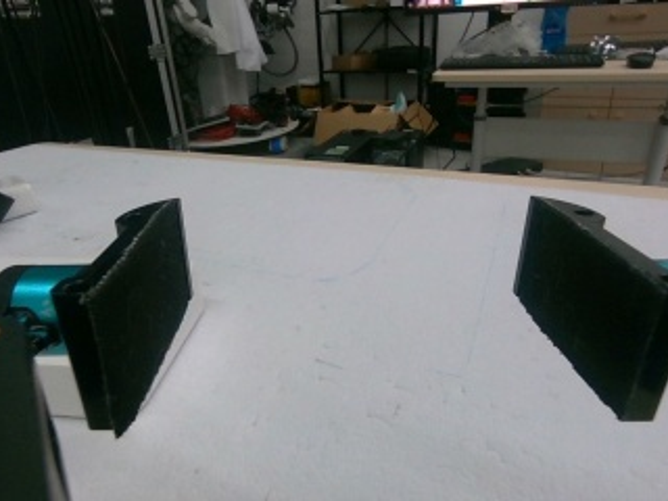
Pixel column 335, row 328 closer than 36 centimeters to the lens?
Yes
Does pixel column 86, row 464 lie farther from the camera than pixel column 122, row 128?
No
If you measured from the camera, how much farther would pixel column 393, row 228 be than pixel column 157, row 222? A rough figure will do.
25 centimeters
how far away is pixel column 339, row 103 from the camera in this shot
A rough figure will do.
306 centimeters
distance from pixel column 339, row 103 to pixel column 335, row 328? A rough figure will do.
301 centimeters
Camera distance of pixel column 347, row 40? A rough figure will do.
334 centimeters
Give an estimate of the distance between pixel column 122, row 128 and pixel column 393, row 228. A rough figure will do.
215 centimeters
